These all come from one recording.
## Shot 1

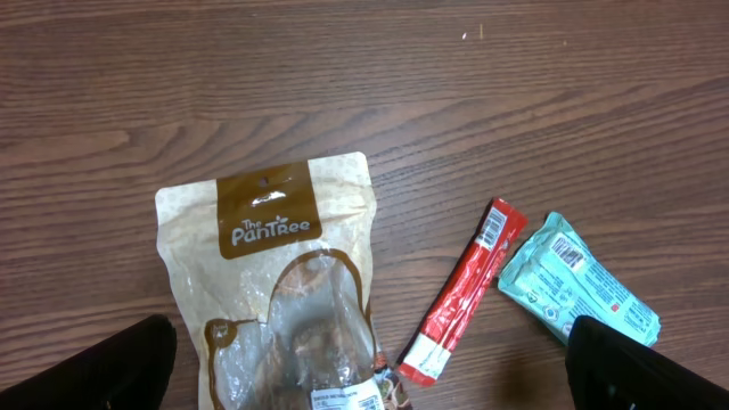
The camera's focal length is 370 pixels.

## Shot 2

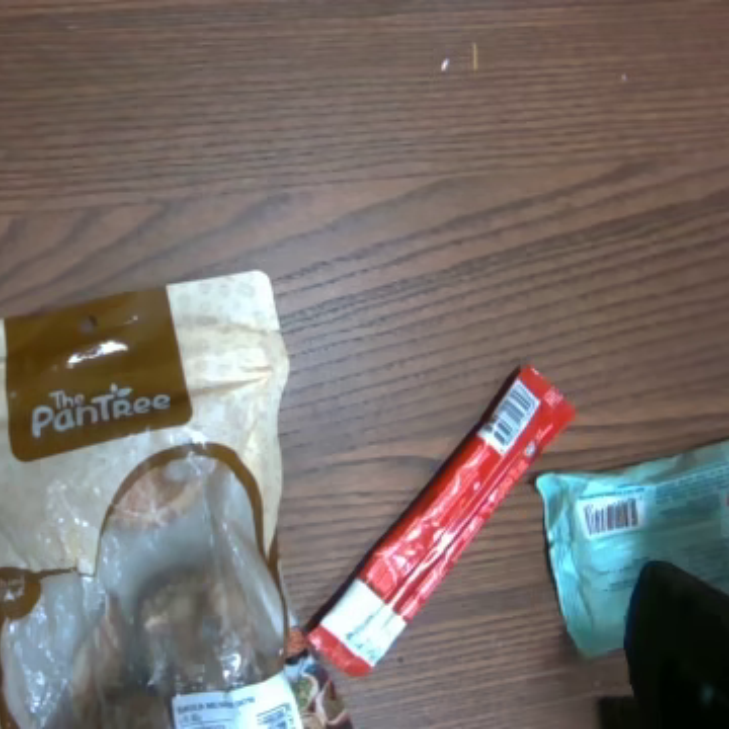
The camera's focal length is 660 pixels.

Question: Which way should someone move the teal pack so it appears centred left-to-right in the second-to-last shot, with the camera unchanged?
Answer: left

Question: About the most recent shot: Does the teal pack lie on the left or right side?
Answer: right

